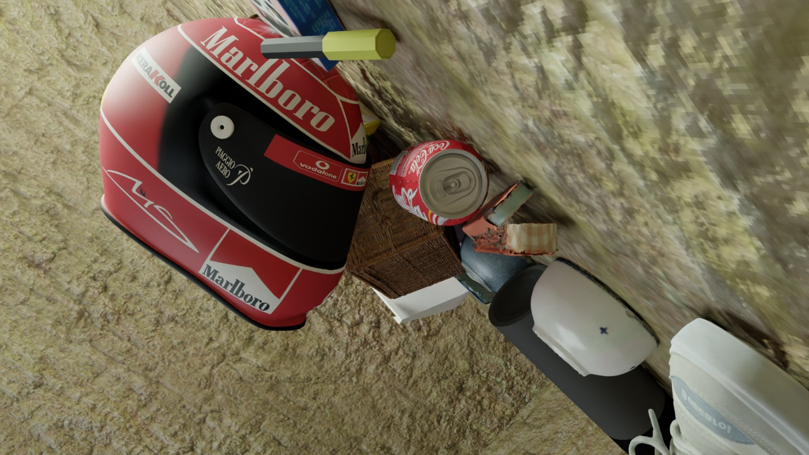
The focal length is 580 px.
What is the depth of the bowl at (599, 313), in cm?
51.1
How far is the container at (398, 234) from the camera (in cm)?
70.1
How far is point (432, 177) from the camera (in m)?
0.433
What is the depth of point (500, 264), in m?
0.650
